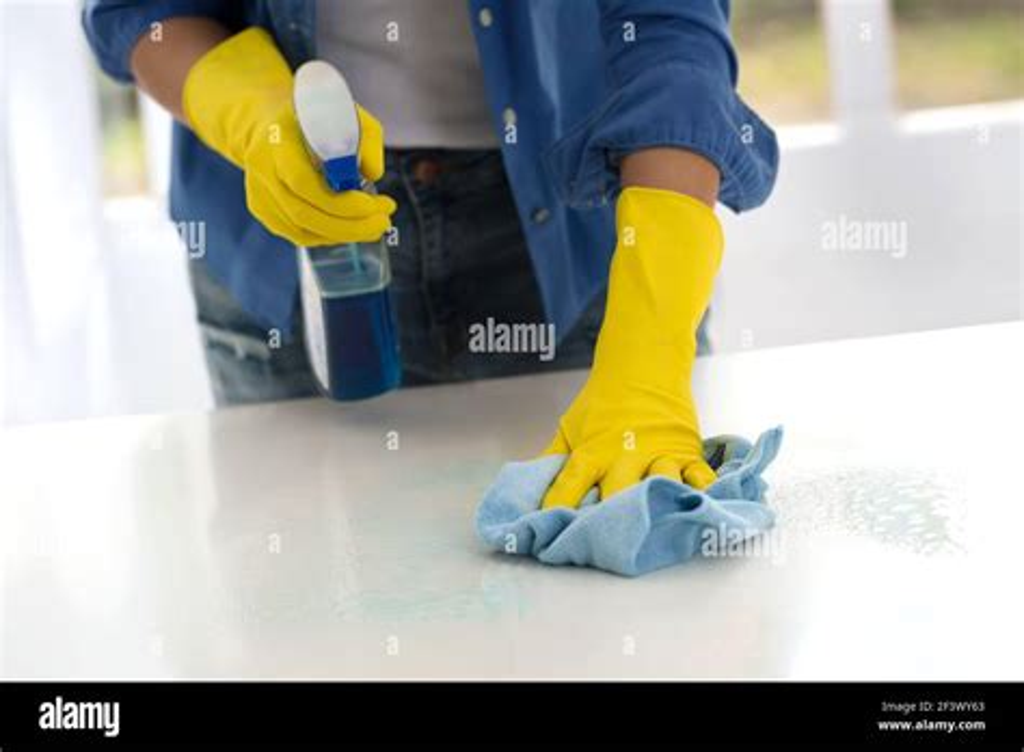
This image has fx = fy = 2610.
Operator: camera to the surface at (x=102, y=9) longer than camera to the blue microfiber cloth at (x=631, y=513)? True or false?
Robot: true
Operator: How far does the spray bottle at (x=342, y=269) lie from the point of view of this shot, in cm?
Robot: about 196.5 cm
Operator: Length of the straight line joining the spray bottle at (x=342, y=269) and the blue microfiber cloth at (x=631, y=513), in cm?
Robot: about 41.5 cm
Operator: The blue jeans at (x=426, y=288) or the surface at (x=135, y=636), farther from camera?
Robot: the blue jeans at (x=426, y=288)
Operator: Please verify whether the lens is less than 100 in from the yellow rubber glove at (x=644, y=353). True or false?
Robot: true
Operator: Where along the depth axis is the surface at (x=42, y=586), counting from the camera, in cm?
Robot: about 172.4 cm
